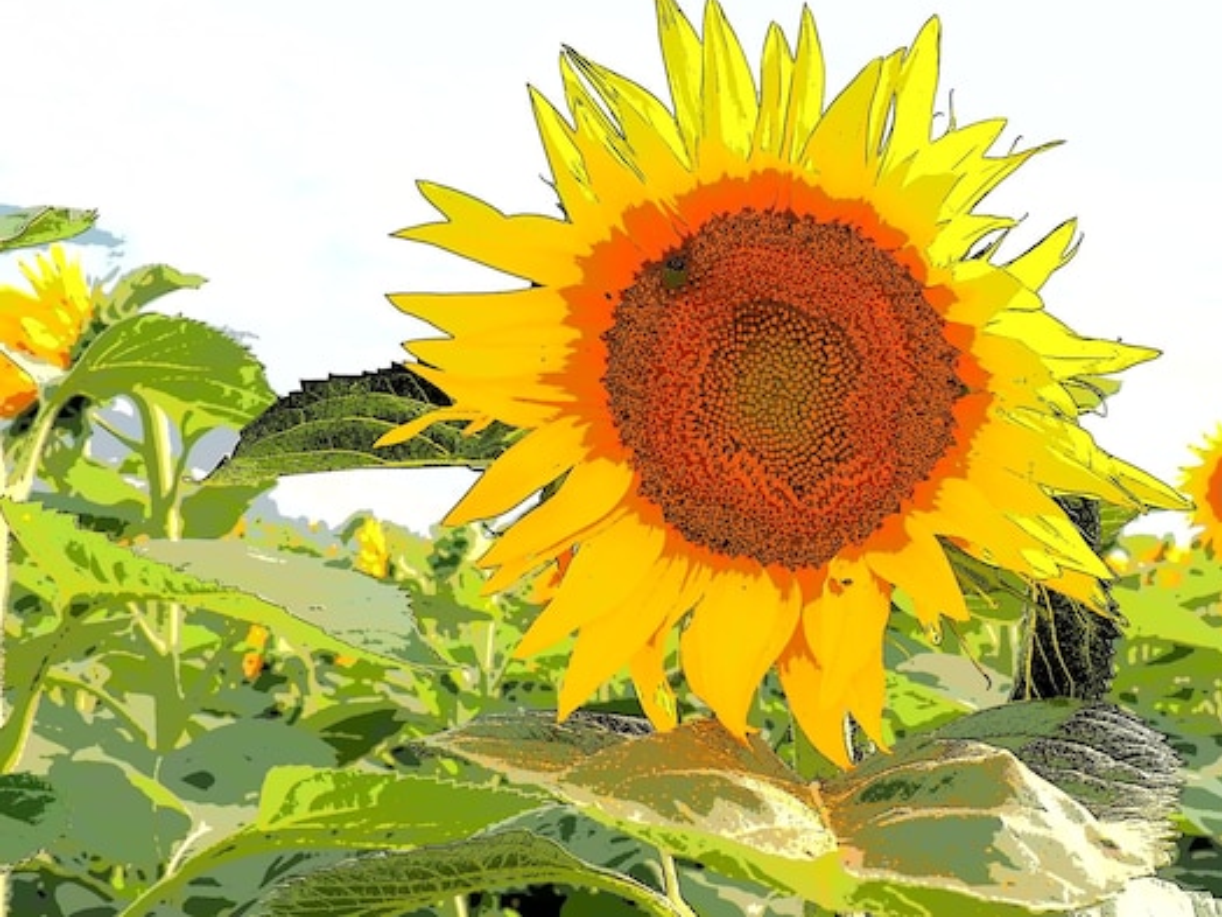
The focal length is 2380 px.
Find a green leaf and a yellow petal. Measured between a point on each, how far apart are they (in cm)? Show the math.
Green leaf: pixel (355, 430), depth ≈ 79.2 cm
Yellow petal: pixel (500, 236), depth ≈ 78.7 cm
Offset across the image ≈ 8.0 cm
Depth offset = 79.2 − 78.7 = 0.5 cm
Total distance = √(offset across the image² + depth offset²) = √(8.0² + 0.5²) = 8.0 cm
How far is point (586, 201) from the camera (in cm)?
78.9
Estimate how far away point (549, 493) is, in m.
0.811
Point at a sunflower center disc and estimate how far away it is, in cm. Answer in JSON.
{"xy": [777, 388], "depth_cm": 80.4}
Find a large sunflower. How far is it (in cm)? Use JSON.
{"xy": [766, 376], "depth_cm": 80.6}
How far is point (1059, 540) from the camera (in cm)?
79.1
